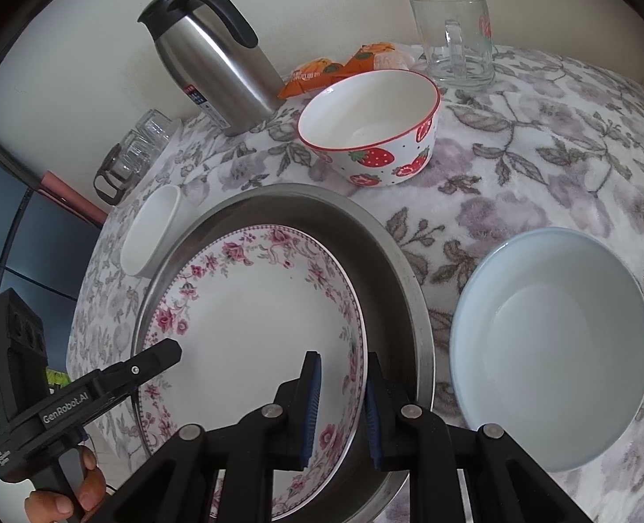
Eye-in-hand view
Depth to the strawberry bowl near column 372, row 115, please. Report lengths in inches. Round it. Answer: 10 inches.
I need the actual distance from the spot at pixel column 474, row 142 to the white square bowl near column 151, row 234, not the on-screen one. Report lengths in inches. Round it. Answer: 15 inches.
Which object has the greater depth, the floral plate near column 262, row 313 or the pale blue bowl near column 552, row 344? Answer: The floral plate.
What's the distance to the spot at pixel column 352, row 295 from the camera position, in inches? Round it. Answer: 5 inches.
